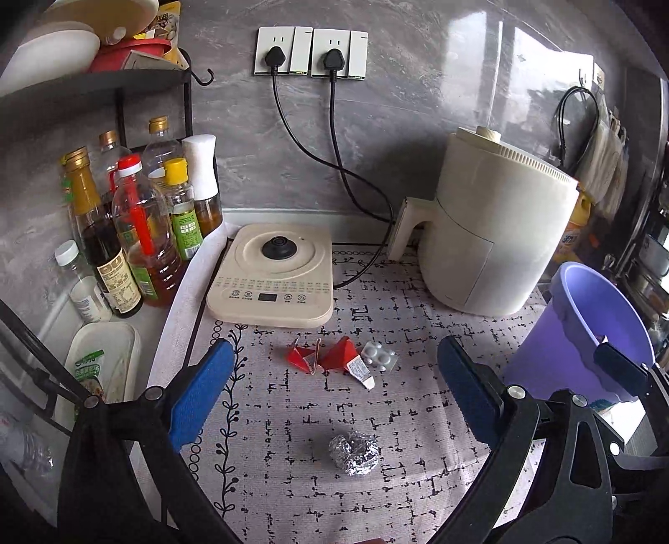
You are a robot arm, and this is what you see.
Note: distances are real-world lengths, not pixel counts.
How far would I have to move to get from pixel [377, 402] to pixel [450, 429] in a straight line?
approximately 94 mm
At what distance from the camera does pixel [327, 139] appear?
approximately 401 mm
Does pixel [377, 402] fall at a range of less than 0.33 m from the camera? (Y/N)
Y
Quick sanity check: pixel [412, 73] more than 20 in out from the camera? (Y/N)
N
